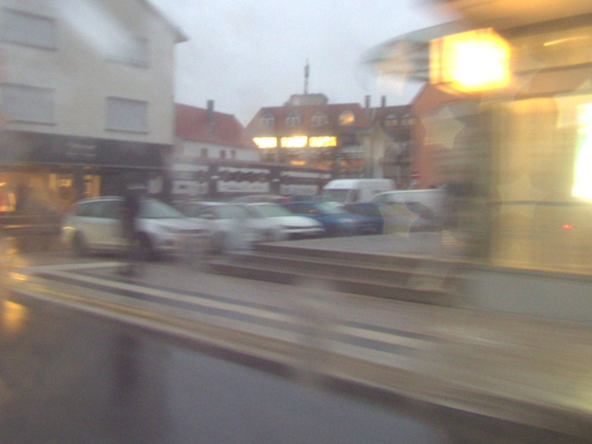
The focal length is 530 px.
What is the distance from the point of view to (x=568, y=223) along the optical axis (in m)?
6.88

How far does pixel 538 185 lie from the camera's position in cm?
698

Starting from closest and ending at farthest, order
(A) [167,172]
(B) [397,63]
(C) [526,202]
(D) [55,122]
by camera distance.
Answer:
(C) [526,202] → (B) [397,63] → (D) [55,122] → (A) [167,172]

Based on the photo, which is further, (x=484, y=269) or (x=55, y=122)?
(x=55, y=122)

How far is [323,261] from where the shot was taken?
9122mm

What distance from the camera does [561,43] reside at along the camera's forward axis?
22.1 feet

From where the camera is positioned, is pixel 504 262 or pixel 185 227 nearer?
pixel 504 262

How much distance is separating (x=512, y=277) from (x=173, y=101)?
917 inches

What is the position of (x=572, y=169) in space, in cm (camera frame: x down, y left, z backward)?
(-63, -324, -681)

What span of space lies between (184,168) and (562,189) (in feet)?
97.2

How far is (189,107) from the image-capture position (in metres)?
60.7

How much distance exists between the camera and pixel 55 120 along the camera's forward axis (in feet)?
74.4

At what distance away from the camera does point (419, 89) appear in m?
36.0

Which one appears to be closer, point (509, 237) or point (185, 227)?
point (509, 237)

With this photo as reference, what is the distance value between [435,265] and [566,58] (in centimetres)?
317

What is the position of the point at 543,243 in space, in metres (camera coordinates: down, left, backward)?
(0.24, -2.97, -6.96)

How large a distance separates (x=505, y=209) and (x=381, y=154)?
2821 inches

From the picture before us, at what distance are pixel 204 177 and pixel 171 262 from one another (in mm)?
24906

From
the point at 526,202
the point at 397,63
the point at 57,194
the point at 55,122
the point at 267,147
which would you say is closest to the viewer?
the point at 526,202

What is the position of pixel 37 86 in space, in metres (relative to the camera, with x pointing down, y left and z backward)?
(-5.81, 11.44, -22.00)

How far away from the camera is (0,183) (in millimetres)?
26410

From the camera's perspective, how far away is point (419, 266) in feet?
27.8

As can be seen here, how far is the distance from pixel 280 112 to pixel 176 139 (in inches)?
1933
